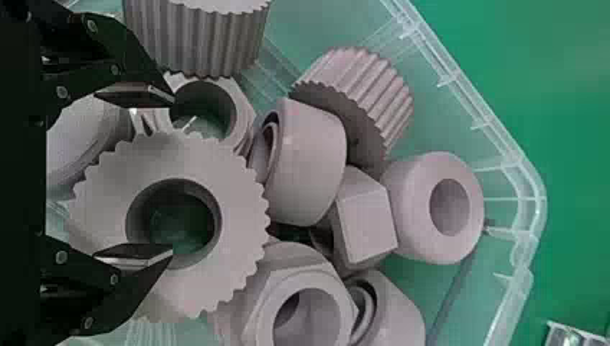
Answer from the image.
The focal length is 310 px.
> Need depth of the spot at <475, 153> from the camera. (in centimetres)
From where the picture was taken, the spot at <475, 153> is about 27.4 centimetres away.
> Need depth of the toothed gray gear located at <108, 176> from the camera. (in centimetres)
From where the picture was taken, the toothed gray gear located at <108, 176> is about 16.2 centimetres away.
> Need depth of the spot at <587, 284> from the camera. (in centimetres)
From where the picture was taken, the spot at <587, 284> is about 52.3 centimetres away.
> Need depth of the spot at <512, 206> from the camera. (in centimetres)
From where the picture was taken, the spot at <512, 206> is about 27.4 centimetres away.
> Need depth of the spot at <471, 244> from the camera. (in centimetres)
From where the picture was taken, the spot at <471, 244> is about 27.3 centimetres away.
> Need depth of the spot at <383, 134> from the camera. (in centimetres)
From where the picture was taken, the spot at <383, 134> is about 24.1 centimetres away.
